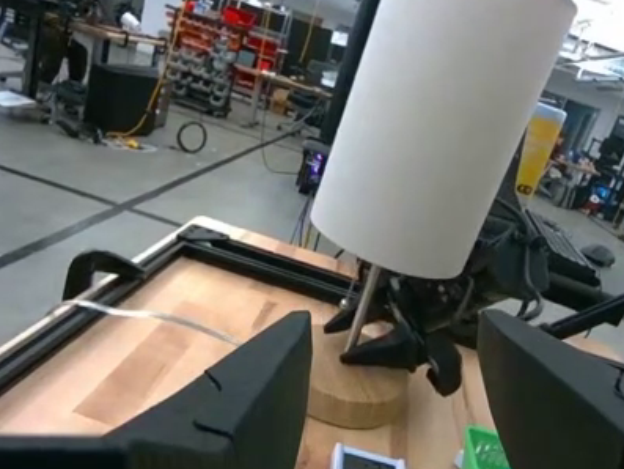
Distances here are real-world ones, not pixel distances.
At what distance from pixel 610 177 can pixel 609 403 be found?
5.177 meters

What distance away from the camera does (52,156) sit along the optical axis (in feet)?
10.968

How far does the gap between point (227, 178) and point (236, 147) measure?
3.074ft

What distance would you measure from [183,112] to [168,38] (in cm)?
92.8

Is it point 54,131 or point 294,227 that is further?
point 54,131

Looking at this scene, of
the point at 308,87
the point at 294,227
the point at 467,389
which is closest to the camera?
the point at 467,389

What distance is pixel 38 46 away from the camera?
3.607m

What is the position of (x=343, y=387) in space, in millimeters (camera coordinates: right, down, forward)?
(31, 145, 481)

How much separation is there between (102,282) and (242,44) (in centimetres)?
436.4

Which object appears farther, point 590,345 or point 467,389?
point 590,345

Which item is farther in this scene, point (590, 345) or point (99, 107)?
point (99, 107)

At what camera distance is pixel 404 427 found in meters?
0.495

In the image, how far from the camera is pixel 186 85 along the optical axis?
4607 mm

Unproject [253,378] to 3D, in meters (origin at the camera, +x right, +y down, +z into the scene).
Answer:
(-0.008, 0.020, 0.073)

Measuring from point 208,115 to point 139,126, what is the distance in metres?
1.161

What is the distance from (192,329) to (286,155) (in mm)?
4728

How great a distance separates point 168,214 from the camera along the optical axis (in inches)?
117.07

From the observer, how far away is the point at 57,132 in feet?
12.513

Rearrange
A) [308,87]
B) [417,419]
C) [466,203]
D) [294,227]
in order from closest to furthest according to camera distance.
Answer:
[466,203], [417,419], [294,227], [308,87]

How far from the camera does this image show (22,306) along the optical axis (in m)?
1.851

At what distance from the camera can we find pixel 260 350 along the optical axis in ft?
0.277

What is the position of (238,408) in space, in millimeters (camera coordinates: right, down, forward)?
(-9, 22, 65)

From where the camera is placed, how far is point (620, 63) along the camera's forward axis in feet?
14.109
